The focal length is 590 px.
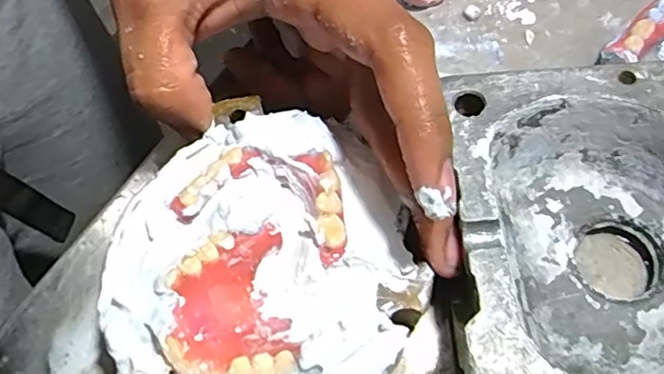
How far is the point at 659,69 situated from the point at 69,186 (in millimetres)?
485

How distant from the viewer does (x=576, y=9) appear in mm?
278

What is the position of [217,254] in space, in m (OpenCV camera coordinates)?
(-0.035, 0.021, 0.187)

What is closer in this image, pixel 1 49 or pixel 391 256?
pixel 391 256

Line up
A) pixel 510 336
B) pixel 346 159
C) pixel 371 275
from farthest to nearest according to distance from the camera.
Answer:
1. pixel 346 159
2. pixel 371 275
3. pixel 510 336

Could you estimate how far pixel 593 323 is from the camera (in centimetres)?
19.1

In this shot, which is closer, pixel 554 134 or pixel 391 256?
pixel 391 256

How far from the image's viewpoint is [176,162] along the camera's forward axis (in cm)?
20.9

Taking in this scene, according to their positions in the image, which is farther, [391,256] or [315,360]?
[391,256]

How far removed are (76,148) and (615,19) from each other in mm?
434

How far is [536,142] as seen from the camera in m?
0.215

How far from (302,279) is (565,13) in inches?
7.42

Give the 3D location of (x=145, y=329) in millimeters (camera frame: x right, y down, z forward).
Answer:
(-53, 41, 177)

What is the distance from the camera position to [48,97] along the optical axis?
0.480 meters

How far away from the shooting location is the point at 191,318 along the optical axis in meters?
0.179

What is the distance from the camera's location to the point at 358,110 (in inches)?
8.02

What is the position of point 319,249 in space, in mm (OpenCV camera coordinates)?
(-4, 20, 192)

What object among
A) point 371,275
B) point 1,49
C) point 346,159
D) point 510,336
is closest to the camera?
point 510,336

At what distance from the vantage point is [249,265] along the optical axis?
19.6 centimetres

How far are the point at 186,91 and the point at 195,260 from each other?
0.197ft

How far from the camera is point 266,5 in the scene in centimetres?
19.6

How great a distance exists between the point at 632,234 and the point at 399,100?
113 millimetres

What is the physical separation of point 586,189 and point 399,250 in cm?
8.2
